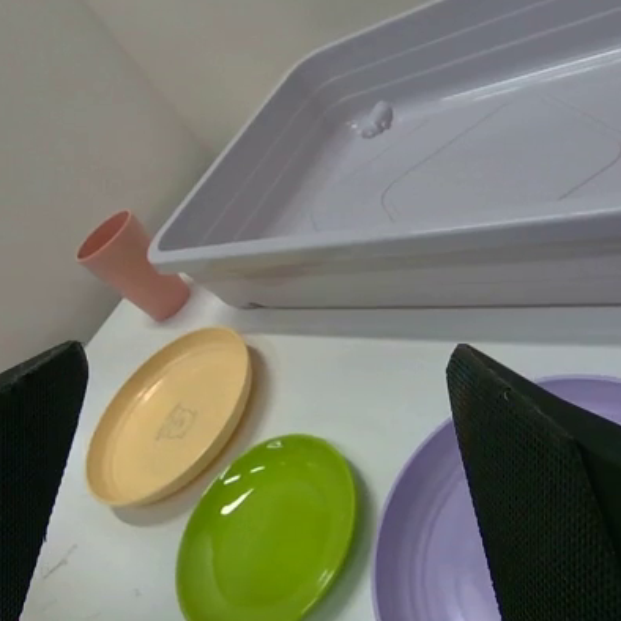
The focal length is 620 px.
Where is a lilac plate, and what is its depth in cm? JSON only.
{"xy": [435, 602], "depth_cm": 33.0}
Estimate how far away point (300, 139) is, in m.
0.83
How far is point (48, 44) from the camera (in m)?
0.92
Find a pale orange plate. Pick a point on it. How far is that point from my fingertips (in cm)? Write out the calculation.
Where the fingertips would meet: at (265, 355), depth ≈ 14.9 cm
Pale orange plate: at (169, 421), depth ≈ 60.1 cm
Forward = object depth - fingertip depth = 60.1 - 14.9 = 45.2 cm
Right of the fingertips ≈ -11.1 cm
Down from the fingertips ≈ 12.2 cm
Straight-line distance = √(forward² + right² + down²) = √(45.2² + (-11.1)² + 12.2²) = 48.1 cm
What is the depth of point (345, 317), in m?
0.55
